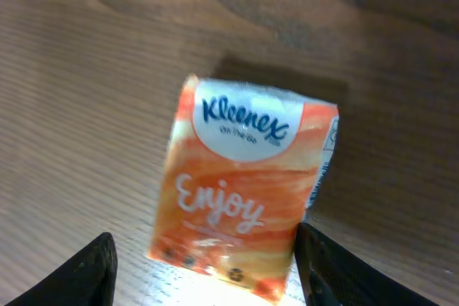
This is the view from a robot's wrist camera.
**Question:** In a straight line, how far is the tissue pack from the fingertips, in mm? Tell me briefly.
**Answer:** From the fingertips, the distance to the tissue pack comes to 27 mm.

